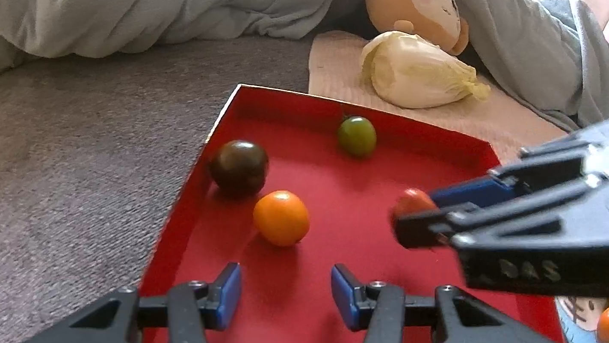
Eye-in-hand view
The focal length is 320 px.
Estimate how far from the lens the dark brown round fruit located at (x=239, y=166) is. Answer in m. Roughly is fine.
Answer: Depth: 0.19 m.
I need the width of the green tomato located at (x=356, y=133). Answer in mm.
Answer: The green tomato located at (x=356, y=133): about 33 mm.
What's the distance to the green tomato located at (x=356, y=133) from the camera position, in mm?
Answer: Estimated at 243 mm.
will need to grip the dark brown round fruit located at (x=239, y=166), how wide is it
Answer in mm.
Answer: Around 36 mm, I'd say.
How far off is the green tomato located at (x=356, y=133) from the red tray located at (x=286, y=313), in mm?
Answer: Around 148 mm, point to point.
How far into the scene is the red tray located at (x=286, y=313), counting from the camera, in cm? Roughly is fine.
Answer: Roughly 16 cm from the viewpoint.
